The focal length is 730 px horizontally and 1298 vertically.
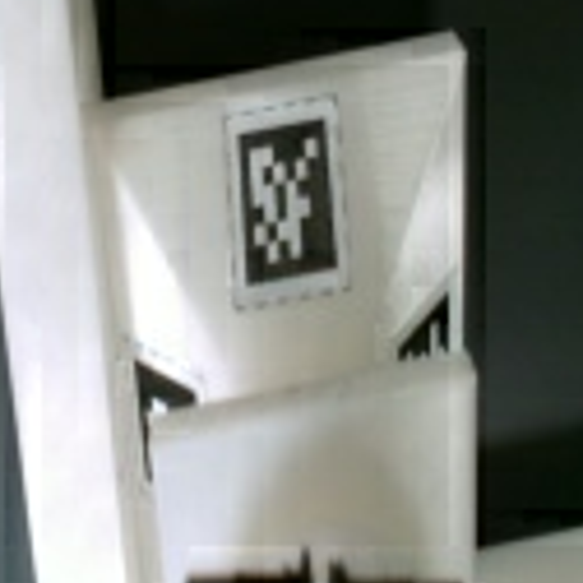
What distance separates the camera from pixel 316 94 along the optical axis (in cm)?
17.0

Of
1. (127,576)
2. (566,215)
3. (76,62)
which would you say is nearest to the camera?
(76,62)

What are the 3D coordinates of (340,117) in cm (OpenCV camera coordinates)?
(1.1, -2.3, 17.1)

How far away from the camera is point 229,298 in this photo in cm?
17.0

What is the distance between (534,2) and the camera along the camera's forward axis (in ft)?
0.60

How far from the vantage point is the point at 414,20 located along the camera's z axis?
7.15 inches

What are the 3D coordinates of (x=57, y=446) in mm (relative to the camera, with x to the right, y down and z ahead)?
(-52, 19, 161)

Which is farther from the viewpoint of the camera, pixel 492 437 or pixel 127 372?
pixel 492 437

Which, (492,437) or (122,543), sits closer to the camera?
(122,543)

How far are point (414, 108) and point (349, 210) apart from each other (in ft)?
0.07

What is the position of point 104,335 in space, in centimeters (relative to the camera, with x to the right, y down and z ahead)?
(-4.1, 0.5, 16.0)

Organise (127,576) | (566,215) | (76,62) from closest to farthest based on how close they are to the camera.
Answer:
(76,62), (127,576), (566,215)

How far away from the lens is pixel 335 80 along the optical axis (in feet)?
0.56

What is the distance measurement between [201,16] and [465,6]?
0.07m

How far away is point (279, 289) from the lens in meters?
0.17

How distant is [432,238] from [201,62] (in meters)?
0.06

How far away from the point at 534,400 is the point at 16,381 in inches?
5.32

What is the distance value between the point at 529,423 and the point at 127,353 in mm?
111

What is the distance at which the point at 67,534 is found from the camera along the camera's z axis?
165 mm

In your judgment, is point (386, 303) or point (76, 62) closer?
point (76, 62)

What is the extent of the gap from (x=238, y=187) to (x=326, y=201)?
0.81 inches

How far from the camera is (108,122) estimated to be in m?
0.17

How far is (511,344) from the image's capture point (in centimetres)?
20.1
